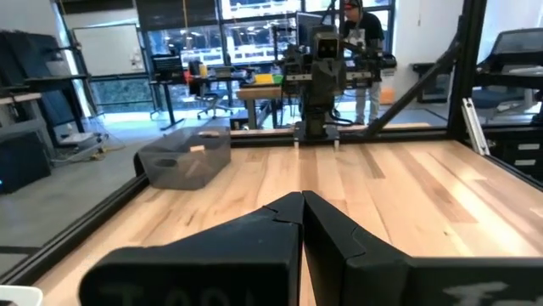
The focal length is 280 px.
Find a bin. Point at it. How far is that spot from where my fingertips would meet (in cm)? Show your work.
Where the fingertips would meet: pixel (299, 204), depth: about 11.0 cm
Bin: pixel (185, 157), depth: about 53.2 cm
Forward = object depth - fingertip depth = 53.2 - 11.0 = 42.2 cm
Right of the fingertips: about -18.2 cm
Down from the fingertips: about -1.6 cm
Straight-line distance = sqrt(forward^2 + right^2 + down^2) = sqrt(42.2^2 + (-18.2)^2 + (-1.6)^2) = 46.0 cm
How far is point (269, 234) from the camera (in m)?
0.063
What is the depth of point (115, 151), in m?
3.729
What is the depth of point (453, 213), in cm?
41.8
